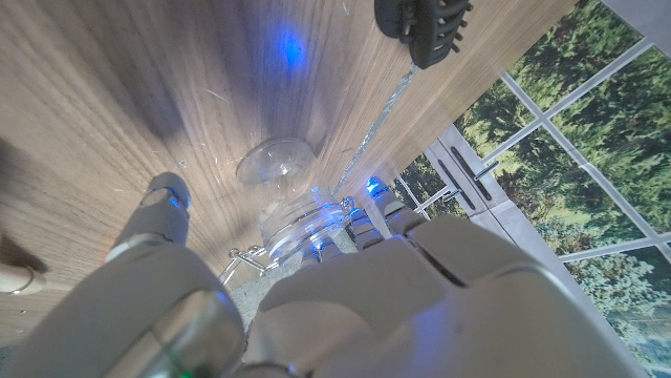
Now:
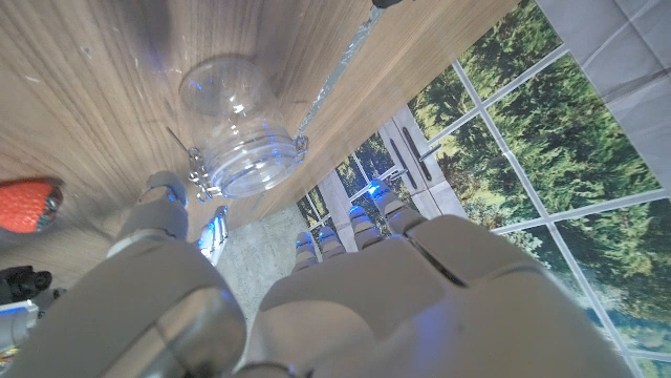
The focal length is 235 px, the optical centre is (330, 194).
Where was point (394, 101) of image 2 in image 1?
[439, 124]
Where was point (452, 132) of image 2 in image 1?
[510, 148]
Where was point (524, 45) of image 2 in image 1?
[590, 46]
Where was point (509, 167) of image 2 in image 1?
[590, 181]
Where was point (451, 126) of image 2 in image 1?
[508, 141]
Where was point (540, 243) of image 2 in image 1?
[650, 268]
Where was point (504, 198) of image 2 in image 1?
[589, 216]
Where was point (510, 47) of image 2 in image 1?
[571, 51]
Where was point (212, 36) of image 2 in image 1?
[272, 126]
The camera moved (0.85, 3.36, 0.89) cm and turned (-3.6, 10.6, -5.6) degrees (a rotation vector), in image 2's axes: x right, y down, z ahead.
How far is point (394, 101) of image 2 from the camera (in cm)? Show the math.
Same point in image 1: (439, 124)
Lens distortion: small, but non-square pixels can throw off triangulation
Estimated depth ≈ 45.7 cm
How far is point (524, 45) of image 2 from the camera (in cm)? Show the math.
Same point in image 1: (590, 46)
Lens distortion: small, but non-square pixels can throw off triangulation
Estimated depth ≈ 33.4 cm
